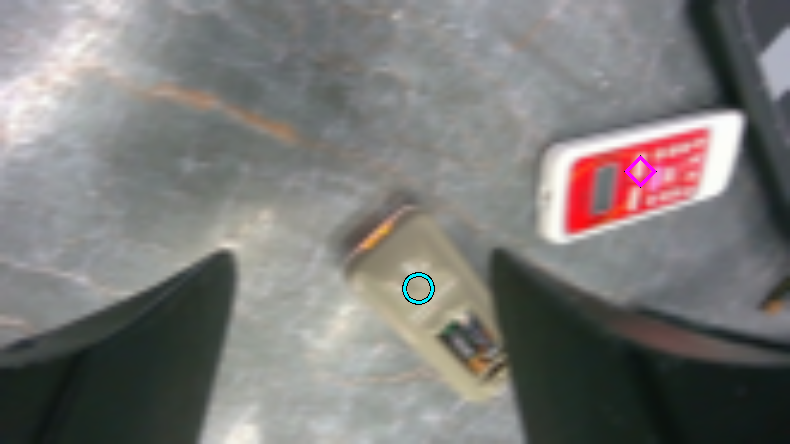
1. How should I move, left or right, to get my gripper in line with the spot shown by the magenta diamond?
Looks like right.
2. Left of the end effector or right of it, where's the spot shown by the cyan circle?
Right, that's it.
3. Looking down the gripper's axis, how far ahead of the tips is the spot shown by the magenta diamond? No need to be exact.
8 centimetres ahead.
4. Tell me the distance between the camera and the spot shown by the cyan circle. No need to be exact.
Looks like 20 centimetres.
